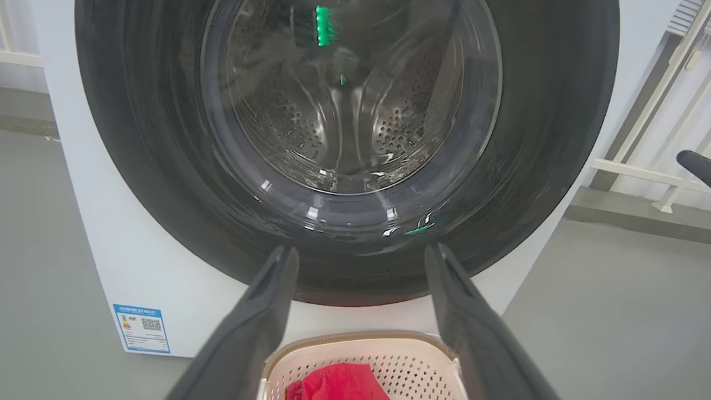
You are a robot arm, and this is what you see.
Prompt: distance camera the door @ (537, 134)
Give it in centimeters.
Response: 31.8 cm

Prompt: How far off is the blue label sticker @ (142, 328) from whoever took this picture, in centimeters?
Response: 49.3 cm

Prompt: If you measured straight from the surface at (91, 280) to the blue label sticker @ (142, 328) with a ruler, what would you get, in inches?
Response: 10.4 in

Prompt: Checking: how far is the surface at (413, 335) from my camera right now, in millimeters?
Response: 504 mm

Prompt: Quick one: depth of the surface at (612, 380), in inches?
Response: 26.1 in

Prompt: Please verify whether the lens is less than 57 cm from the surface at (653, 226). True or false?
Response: false

